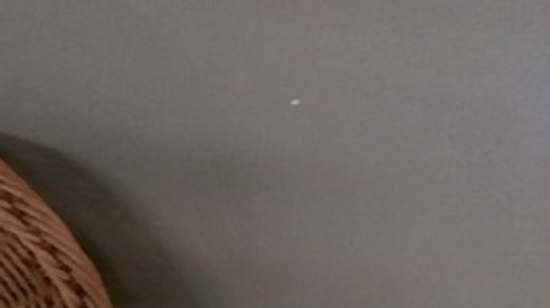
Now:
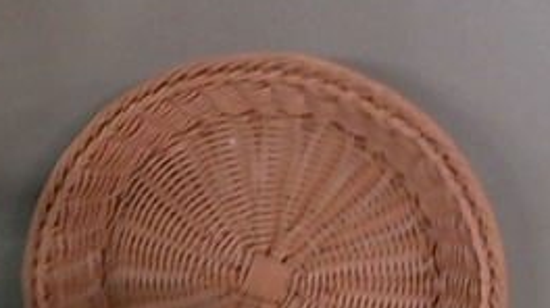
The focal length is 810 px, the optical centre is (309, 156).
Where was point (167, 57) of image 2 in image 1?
out of view
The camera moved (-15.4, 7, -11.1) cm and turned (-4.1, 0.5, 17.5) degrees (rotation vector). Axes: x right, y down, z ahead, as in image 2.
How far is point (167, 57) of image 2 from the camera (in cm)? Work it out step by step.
Match in image 1: out of view, so can't triangulate
Depth ≈ 52.2 cm
